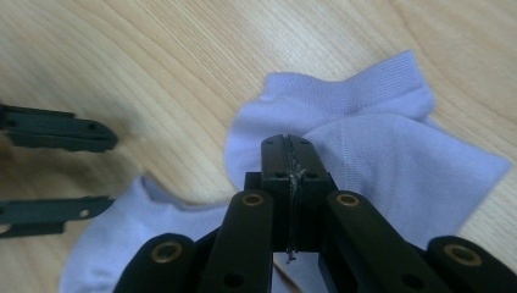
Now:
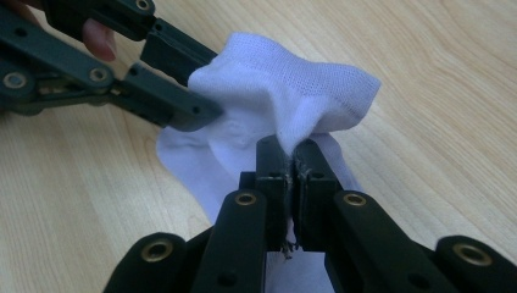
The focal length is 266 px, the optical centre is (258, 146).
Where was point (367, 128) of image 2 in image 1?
hidden
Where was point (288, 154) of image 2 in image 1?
moved
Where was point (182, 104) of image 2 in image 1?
moved
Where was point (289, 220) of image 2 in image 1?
moved
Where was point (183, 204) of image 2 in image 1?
out of view
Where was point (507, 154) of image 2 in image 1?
[503, 250]
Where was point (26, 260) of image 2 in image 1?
out of view
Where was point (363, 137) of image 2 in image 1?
hidden
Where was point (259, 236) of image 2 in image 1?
on the gripper
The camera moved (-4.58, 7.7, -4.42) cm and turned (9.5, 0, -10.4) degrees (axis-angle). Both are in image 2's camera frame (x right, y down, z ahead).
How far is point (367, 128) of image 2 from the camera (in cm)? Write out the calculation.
Same point in image 1: hidden, so can't triangulate
Depth ≈ 15.9 cm
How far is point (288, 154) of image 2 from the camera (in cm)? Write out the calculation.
Same point in image 1: it moved, so can't triangulate
Depth ≈ 9.5 cm
